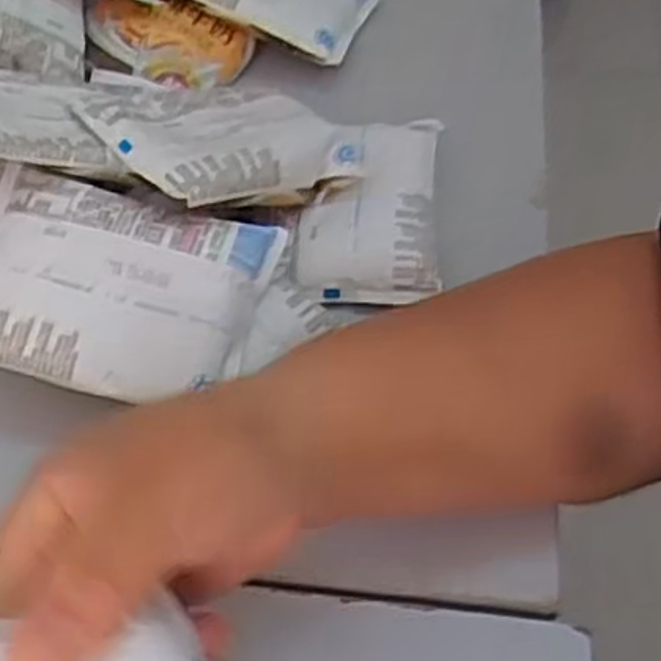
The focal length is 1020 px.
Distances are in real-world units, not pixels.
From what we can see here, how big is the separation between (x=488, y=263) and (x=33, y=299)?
0.84 meters

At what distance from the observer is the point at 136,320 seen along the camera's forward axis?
43.1 centimetres

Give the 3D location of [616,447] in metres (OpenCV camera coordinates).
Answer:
(0.108, 0.044, 0.391)

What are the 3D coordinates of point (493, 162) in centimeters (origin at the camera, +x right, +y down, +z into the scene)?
(18.4, -18.9, 115.7)

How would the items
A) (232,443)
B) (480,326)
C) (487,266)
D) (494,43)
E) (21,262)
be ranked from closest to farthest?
(232,443) < (480,326) < (21,262) < (494,43) < (487,266)

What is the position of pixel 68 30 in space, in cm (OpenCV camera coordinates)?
(-14.2, -16.2, 54.8)

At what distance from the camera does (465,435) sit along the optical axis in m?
0.35

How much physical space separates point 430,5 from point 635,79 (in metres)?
1.02

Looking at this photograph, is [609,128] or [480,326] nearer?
[480,326]

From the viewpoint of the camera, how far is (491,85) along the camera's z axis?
1093 mm

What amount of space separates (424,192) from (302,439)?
0.22 meters

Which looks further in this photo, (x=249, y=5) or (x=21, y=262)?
(x=249, y=5)

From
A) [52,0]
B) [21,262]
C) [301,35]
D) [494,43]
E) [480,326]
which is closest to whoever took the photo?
[480,326]

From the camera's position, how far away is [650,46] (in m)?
1.91

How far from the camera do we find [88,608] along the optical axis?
0.26m

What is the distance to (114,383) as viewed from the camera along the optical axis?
425mm

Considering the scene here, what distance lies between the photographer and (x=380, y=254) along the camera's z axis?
48.9 centimetres

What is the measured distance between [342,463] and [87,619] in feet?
0.35

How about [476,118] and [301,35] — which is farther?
[476,118]

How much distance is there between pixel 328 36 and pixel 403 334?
0.940ft

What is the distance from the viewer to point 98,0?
564 mm

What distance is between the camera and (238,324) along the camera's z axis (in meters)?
0.44

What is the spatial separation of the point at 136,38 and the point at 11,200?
163 millimetres
